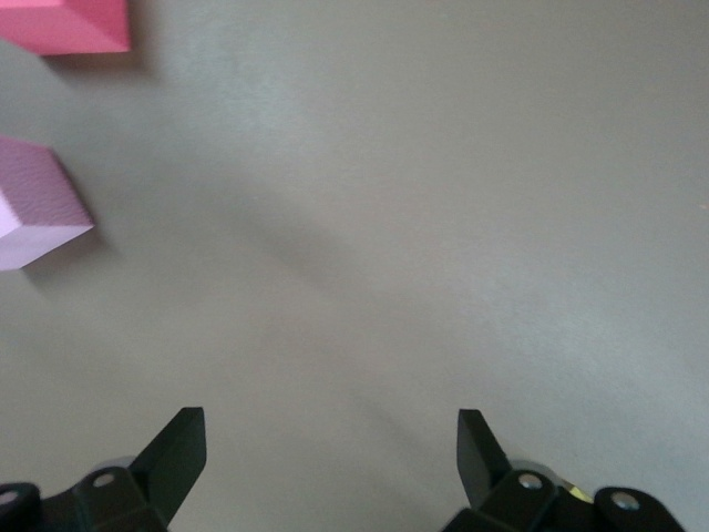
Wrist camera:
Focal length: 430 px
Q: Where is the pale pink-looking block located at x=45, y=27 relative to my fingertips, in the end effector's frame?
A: left: 162 millimeters, then up: 190 millimeters, then forward: 88 millimeters
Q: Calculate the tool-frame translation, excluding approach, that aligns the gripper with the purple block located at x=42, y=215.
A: left: 172 millimeters, then up: 87 millimeters
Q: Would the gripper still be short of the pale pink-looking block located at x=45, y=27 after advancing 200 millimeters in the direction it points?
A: nope
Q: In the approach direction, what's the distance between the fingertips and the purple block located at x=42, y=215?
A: about 90 millimeters
